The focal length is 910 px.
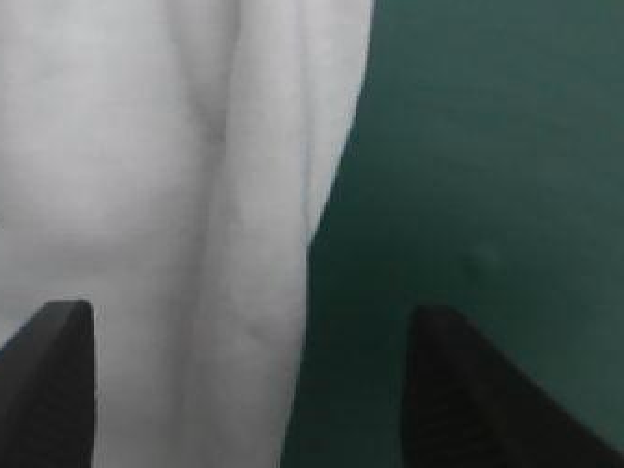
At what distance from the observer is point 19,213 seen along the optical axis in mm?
146

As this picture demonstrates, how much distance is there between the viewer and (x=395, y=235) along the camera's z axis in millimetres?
156

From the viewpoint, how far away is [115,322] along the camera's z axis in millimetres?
151

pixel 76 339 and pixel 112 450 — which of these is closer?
pixel 76 339

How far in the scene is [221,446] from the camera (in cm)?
15.3

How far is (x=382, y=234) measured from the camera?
0.156 meters

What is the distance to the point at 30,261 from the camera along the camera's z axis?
149 mm

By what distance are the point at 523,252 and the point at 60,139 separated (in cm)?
7.8

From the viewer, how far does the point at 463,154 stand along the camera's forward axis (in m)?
0.154

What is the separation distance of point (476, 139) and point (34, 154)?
0.073 meters

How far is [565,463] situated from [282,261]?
71 millimetres

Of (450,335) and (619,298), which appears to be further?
(619,298)

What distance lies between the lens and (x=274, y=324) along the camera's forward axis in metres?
0.152

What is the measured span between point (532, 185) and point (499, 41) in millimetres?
24

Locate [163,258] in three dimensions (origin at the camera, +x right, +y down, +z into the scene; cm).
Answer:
(-2.4, 0.4, 15.1)

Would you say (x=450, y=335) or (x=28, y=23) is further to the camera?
(x=28, y=23)

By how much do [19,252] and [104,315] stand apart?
0.057 feet

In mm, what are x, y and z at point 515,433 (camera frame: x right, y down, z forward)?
(19, 19, 92)

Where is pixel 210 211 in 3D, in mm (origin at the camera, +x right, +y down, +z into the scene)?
(-17, -4, 152)

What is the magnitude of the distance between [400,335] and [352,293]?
0.035 feet

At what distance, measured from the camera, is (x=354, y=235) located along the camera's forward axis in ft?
0.510
